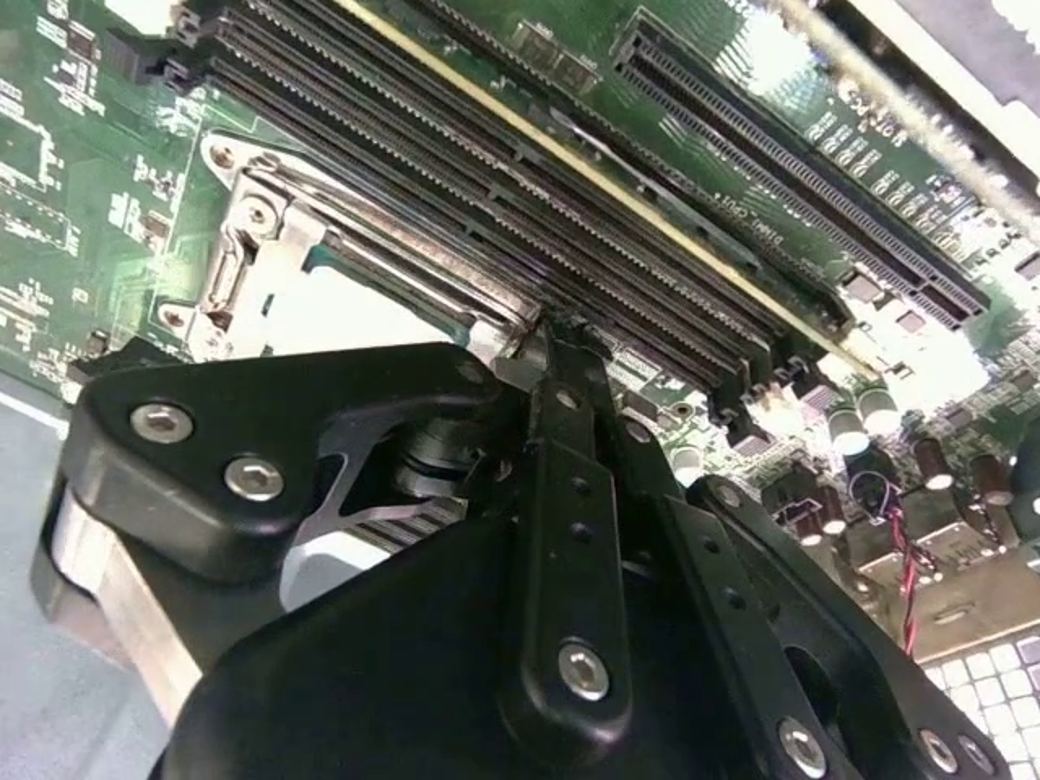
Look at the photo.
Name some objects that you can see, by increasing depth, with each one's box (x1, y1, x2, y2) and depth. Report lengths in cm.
green motherboard: [0, 0, 1040, 484], 15.6 cm
red and black wire: [848, 471, 938, 656], 15.7 cm
black capacitor: [970, 453, 1014, 507], 16.1 cm
black capacitor: [913, 437, 954, 491], 16.1 cm
black capacitor: [816, 484, 848, 536], 17.3 cm
black capacitor: [793, 512, 824, 548], 17.8 cm

